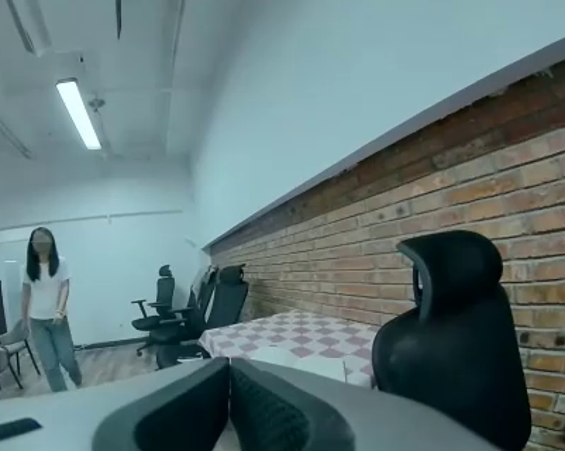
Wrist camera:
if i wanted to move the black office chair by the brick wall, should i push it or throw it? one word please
push
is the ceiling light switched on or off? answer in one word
on
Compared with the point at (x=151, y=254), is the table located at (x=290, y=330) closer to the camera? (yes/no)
yes
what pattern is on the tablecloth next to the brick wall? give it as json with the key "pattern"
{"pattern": "checkered"}
